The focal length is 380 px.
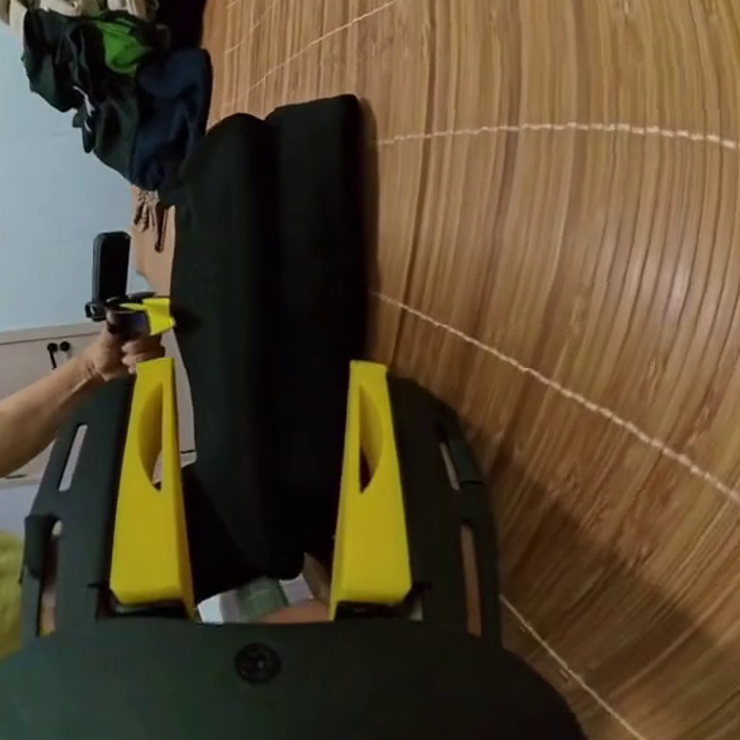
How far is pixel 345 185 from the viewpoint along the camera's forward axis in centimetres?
13.8

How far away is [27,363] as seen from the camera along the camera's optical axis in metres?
1.365

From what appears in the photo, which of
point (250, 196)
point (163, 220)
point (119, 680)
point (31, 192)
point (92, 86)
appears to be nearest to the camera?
point (119, 680)

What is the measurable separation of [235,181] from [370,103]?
65 mm

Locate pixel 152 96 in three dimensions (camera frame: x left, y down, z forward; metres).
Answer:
(0.257, -0.366, 0.360)

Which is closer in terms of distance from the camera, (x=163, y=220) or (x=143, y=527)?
(x=143, y=527)

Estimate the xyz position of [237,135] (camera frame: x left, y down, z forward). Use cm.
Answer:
(5.0, -10.0, 13.5)

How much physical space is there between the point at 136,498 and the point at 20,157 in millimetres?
1936

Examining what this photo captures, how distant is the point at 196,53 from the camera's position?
0.298m

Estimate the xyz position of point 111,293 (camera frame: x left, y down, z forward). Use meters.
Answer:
(0.294, -0.094, 0.360)

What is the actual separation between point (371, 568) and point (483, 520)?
0.092 feet

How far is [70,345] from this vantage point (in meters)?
1.469

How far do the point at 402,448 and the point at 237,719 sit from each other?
0.216ft

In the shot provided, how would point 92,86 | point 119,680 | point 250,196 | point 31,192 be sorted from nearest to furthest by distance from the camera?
point 119,680
point 250,196
point 92,86
point 31,192

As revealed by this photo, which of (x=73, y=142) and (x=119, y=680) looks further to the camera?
(x=73, y=142)

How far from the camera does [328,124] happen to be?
13.4cm

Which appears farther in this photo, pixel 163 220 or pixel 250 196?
pixel 163 220

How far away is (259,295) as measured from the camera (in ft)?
0.454

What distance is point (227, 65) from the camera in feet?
0.835

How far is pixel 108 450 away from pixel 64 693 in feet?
0.177

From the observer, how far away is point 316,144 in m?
0.137

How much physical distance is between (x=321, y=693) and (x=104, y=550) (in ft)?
0.154

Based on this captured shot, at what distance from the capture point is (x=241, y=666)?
42 millimetres
